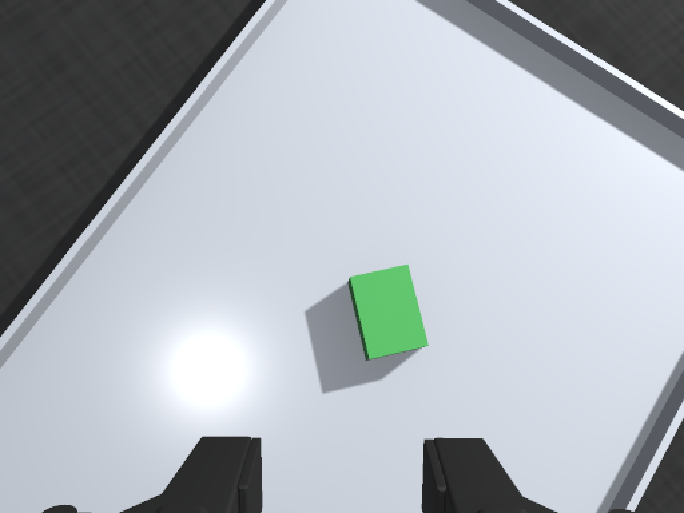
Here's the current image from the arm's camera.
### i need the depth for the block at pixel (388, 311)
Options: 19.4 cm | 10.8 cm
19.4 cm

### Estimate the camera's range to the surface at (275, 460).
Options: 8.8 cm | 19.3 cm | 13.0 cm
19.3 cm

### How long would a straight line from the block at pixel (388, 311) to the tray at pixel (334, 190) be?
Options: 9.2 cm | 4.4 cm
4.4 cm

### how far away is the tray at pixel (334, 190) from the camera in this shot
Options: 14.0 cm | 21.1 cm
21.1 cm

